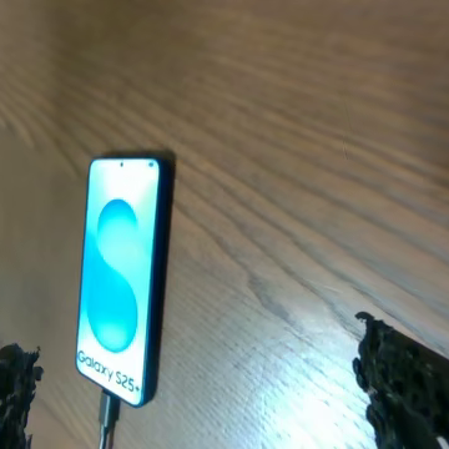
The length of the phone @ column 131, row 178 is about 157mm.
